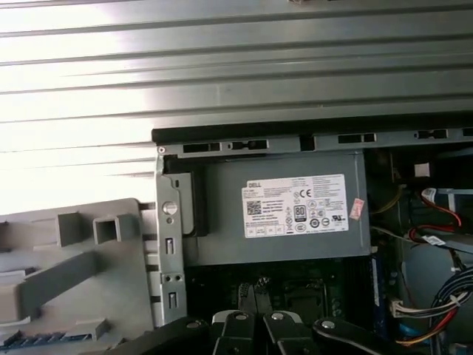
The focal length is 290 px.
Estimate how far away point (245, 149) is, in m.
0.21
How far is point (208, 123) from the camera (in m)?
0.38
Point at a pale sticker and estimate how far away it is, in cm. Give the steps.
Pixel: (307, 205)
Edges: (243, 209), (346, 202)
Size in the image = √((346 − 243)² + (209 − 202)²) = 103 px
Physical size ≈ 7.7 cm
Distance from the camera = focal length × physical size ÷ size in the image = 290 × 7.7 ÷ 103 = 21.7 cm
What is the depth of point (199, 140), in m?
0.21
